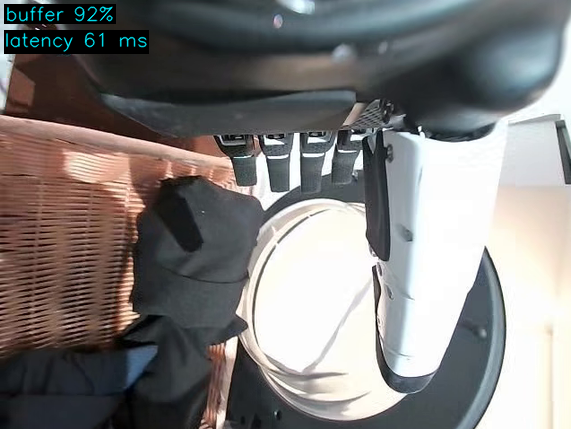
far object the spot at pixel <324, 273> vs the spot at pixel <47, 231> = the spot at pixel <324, 273>
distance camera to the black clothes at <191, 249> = 260mm
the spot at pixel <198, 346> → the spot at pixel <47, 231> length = 166mm
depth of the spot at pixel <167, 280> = 261mm
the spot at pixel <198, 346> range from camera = 290mm
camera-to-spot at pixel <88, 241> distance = 262mm
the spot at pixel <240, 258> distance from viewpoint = 271mm
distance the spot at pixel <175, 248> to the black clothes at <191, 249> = 13mm
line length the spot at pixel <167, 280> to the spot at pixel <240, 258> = 66mm
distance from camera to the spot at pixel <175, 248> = 260mm
